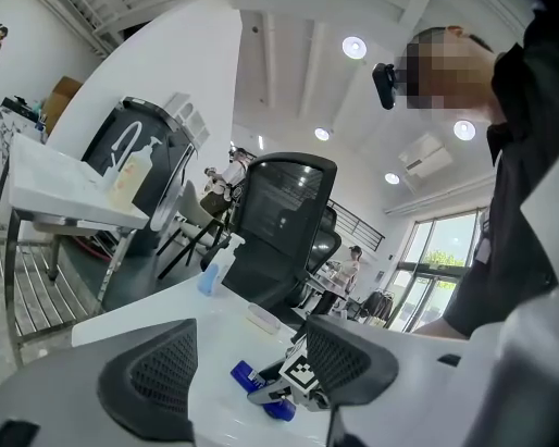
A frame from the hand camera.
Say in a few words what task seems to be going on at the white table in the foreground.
Handling a blue object with a gripper
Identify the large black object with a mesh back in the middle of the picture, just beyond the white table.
It is an office chair.
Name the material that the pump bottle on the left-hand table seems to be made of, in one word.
Plastic
Quick one: the spot at (345, 220) nearer the lens than the spot at (372, 306)? (Y/N)
N
For this image, determine the depth of the bottle at (244, 376). Tell me briefly.
The depth is 0.26 m.
